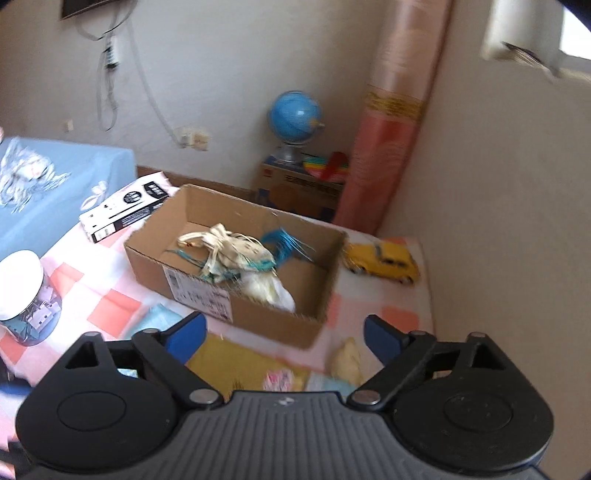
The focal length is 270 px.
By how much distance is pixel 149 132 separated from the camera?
4.161 ft

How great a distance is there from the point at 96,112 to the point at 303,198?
1.406 metres

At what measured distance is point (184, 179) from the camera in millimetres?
1411

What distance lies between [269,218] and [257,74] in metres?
0.966

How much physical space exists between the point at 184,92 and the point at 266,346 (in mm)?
1285

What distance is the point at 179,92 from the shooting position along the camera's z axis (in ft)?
3.599

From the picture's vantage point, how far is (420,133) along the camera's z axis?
24.53 inches

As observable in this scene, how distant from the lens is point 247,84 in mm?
1024

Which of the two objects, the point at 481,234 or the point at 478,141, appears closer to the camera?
the point at 481,234

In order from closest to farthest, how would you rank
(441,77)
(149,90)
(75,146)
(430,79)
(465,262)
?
(465,262) < (441,77) < (430,79) < (75,146) < (149,90)

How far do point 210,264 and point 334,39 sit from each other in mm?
1030

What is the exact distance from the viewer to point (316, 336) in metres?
0.261

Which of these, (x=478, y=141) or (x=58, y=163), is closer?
(x=478, y=141)

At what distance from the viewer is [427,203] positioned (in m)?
0.492

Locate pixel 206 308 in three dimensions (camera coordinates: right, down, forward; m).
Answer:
(-0.088, 0.060, 0.286)

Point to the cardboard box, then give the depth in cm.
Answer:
(259,318), 26.5 cm

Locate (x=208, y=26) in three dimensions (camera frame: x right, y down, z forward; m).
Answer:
(-0.346, -0.997, 0.860)

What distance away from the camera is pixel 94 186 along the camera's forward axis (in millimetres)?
673
